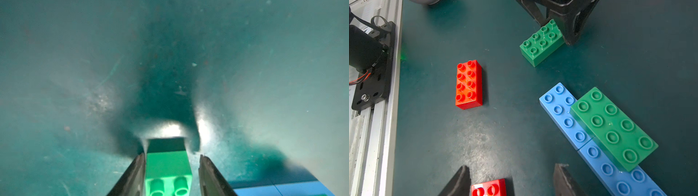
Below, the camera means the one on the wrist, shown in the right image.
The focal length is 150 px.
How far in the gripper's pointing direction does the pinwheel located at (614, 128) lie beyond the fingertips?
0.046 m
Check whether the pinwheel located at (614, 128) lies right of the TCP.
yes
